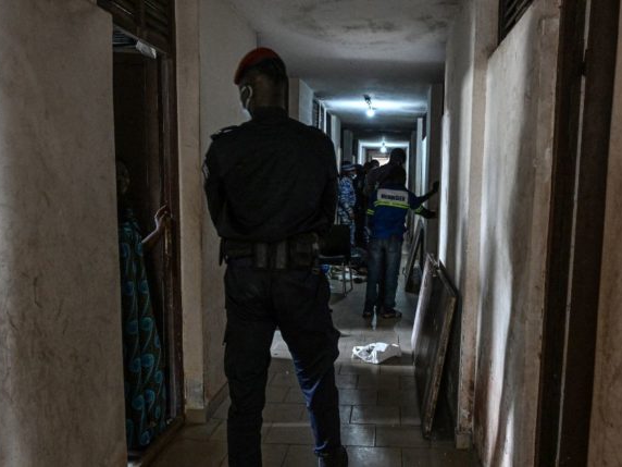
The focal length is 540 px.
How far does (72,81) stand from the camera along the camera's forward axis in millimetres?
1815

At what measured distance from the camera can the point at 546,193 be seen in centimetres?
153

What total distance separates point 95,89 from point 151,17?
0.92 m

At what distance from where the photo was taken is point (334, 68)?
19.4 feet

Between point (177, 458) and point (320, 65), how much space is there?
4.28 metres

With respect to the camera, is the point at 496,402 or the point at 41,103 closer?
the point at 41,103

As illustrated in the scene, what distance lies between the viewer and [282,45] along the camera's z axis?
4863 millimetres

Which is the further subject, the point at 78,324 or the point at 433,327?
the point at 433,327

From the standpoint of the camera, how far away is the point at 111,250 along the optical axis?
6.89 feet

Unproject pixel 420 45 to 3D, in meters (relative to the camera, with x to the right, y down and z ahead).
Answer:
(0.97, -1.67, 4.74)

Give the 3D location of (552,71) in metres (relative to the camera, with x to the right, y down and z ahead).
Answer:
(0.69, -0.46, 1.49)

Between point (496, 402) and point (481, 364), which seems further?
point (481, 364)

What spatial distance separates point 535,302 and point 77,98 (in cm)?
160

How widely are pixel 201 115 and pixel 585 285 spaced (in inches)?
91.2

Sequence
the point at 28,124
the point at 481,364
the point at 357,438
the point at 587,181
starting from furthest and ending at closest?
the point at 357,438 → the point at 481,364 → the point at 28,124 → the point at 587,181

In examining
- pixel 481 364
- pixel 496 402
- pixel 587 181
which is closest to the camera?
pixel 587 181

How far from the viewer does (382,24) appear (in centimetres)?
415

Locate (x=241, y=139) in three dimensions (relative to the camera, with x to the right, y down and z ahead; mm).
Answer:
(-278, -383, 2251)

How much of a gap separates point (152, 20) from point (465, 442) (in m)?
2.65

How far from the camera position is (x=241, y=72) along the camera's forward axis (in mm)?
2384

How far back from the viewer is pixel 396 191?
5188 millimetres

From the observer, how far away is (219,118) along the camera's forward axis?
133 inches

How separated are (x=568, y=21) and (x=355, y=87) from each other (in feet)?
19.0
